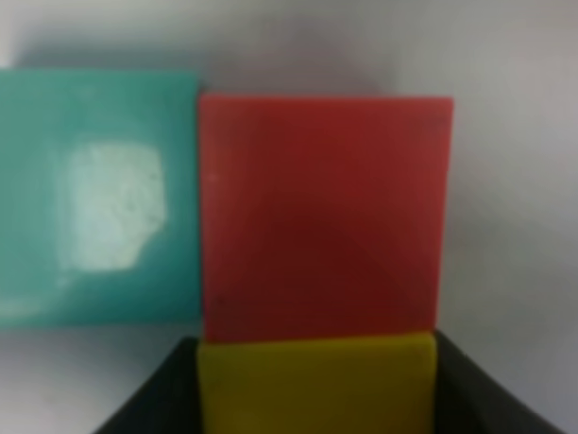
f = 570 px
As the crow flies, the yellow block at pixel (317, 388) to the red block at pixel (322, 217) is 0.031m.
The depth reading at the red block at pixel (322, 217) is 0.100m.
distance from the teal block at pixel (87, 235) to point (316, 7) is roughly 0.064m
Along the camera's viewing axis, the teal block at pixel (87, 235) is 0.099m out.
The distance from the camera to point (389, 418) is 0.107m.
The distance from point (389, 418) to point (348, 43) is 0.074m.
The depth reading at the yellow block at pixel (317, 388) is 0.105m.
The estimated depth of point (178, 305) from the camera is 0.103m.
